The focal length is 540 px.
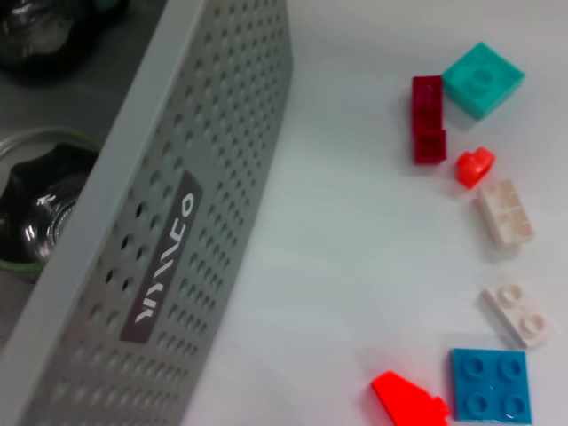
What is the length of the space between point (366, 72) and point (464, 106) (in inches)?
2.30

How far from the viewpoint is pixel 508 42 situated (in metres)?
0.313

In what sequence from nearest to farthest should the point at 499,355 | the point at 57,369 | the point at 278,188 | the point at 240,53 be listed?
the point at 57,369 → the point at 240,53 → the point at 499,355 → the point at 278,188

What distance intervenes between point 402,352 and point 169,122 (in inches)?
6.40

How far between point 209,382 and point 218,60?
155 millimetres

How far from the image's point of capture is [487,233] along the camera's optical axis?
274 millimetres

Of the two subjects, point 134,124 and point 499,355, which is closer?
point 134,124

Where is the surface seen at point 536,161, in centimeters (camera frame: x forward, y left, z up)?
(28.5, -13.5, 2.9)

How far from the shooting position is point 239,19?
200 millimetres

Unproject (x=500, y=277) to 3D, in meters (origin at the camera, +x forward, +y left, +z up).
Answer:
(0.266, -0.108, -0.030)

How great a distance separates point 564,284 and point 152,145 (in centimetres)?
21.0

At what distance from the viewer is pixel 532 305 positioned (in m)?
0.250

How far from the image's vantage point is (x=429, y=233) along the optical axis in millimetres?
278

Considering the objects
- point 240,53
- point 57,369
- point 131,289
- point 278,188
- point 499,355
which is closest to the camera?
point 57,369

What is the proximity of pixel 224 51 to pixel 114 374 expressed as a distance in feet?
0.374

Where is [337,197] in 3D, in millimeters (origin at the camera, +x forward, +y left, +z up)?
(291, -32, 10)

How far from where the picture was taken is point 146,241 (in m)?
0.164

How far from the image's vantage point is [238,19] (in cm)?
19.9

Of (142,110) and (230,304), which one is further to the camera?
(230,304)

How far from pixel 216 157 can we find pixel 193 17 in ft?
0.200

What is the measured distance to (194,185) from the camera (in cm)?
18.8

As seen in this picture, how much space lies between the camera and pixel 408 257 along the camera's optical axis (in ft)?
0.900

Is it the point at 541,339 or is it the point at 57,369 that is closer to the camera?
the point at 57,369
